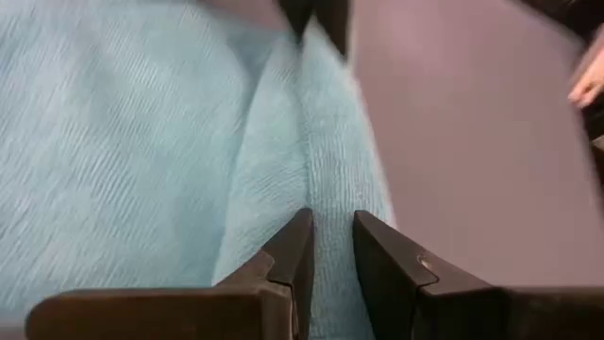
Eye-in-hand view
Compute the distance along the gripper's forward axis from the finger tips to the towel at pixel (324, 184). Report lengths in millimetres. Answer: around 25 millimetres
